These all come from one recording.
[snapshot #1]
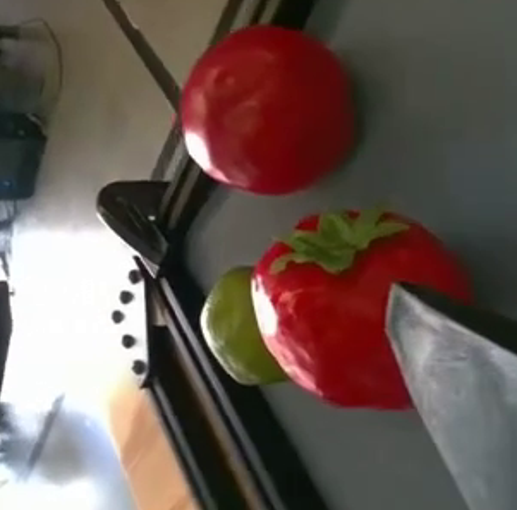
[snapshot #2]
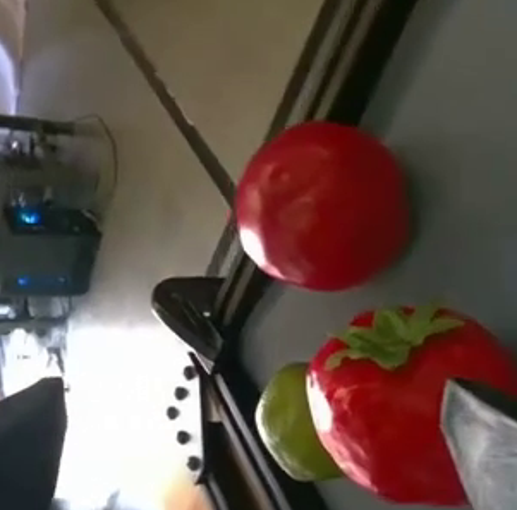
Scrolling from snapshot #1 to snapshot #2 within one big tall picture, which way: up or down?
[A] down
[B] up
B
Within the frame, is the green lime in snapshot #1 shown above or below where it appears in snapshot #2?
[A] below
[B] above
B
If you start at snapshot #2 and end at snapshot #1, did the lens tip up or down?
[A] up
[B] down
B
